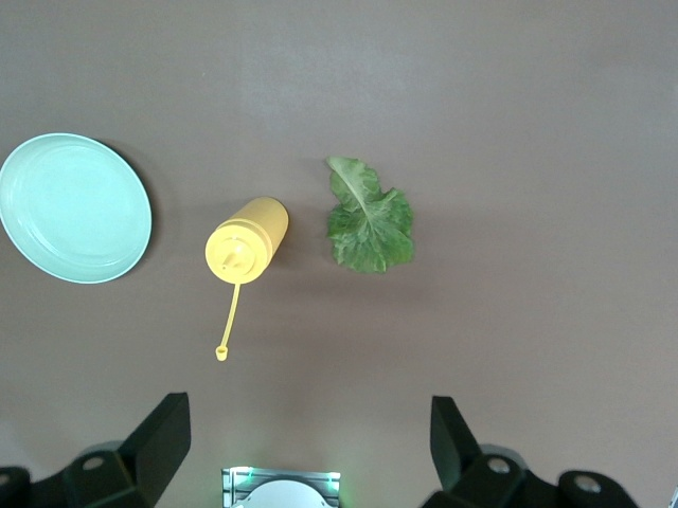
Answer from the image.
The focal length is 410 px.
Operator: If a line-scan sensor read this frame column by column starting from the left edge, which would it capture first, the leaf or the yellow bottle at (x=241, y=248)?
Robot: The yellow bottle
Operator: If the yellow bottle at (x=241, y=248) and the leaf swapped places, which way would the yellow bottle at (x=241, y=248) have to move across the image, right or left?
Robot: Right
